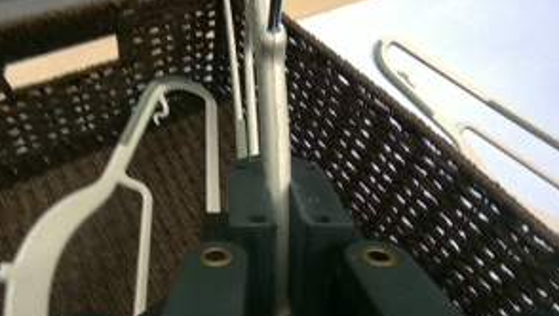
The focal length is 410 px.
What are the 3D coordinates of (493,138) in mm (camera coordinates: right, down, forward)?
(209, -20, 428)

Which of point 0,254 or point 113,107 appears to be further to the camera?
point 113,107

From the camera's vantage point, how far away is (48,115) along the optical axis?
292 millimetres

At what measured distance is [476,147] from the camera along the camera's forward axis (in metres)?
0.416

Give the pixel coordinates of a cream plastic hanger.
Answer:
(272, 124)

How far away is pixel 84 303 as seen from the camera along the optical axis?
24.7cm

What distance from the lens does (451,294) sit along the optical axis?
0.844 ft

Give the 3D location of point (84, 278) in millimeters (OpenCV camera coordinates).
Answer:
(-128, 79, 257)

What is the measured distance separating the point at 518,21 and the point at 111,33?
54.7 cm

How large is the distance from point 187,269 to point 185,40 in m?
0.295

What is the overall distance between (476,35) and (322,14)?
0.200 meters

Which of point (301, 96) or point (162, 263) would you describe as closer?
point (162, 263)

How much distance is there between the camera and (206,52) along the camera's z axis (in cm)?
35.5

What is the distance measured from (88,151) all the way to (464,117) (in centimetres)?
36.6

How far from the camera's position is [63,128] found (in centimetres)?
30.7

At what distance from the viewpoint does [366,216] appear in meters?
0.298

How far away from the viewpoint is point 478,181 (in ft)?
0.700

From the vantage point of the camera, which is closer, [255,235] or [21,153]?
[255,235]
